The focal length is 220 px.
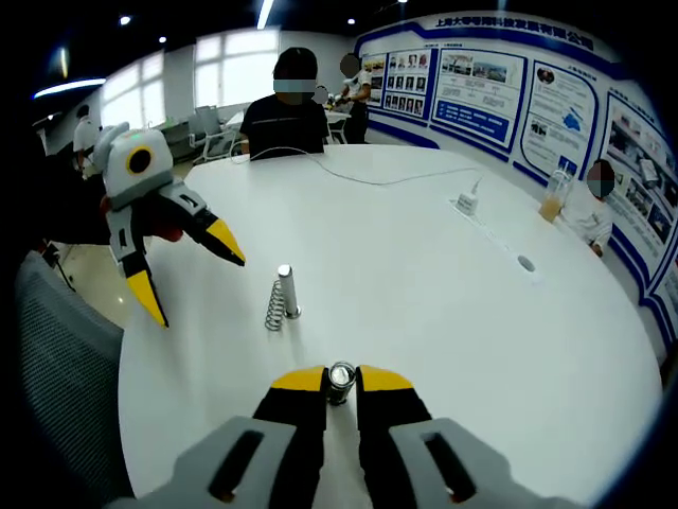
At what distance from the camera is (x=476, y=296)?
0.24 metres

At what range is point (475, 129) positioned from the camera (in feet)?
5.78

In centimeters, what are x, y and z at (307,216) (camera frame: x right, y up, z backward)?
(-5.5, 7.0, -34.1)

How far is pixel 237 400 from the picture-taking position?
0.14 meters

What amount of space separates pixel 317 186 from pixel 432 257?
0.889 feet

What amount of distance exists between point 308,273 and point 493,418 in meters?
0.25

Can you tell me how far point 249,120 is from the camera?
732 millimetres

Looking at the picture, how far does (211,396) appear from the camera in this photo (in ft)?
0.44

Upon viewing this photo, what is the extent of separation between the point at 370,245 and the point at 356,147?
1.833 ft

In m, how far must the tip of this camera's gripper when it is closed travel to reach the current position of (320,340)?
0.07

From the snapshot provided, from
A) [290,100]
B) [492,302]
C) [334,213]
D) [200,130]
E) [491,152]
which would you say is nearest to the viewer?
[492,302]

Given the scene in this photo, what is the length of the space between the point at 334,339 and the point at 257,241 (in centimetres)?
17.5

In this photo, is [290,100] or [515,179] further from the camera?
[515,179]

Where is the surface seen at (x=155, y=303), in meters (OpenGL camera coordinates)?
(-0.145, -0.033, -0.125)

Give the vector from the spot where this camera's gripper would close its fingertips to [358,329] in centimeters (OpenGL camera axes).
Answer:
(1.0, -0.1, -7.5)

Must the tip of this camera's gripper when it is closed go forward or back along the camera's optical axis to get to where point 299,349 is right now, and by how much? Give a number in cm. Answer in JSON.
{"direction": "forward", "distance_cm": 5.4}

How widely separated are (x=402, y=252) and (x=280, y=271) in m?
0.18

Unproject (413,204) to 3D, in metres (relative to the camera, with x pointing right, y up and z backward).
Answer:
(0.136, 0.110, -0.404)

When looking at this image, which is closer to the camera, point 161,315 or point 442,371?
point 161,315

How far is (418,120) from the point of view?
2.49 metres

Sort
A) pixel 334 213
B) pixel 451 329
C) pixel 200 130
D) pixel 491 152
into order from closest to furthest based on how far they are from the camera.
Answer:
pixel 451 329 < pixel 334 213 < pixel 491 152 < pixel 200 130

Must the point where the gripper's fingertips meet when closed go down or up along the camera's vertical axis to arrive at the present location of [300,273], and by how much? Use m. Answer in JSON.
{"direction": "up", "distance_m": 0.049}

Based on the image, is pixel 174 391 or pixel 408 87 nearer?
pixel 174 391

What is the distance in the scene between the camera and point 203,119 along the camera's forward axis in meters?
1.64

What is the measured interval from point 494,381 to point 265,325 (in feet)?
0.75

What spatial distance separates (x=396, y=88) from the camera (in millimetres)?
2606

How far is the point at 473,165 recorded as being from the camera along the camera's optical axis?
30.77 inches
